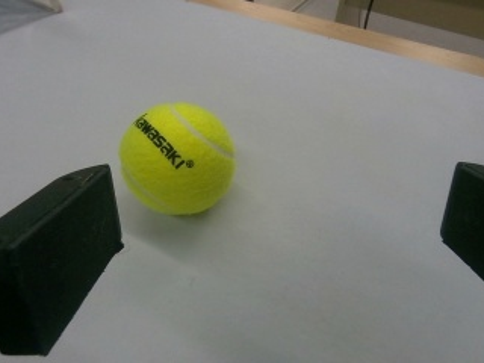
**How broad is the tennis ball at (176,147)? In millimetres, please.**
I'd put it at 61mm.

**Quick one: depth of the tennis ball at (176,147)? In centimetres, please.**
The tennis ball at (176,147) sits about 17cm away.

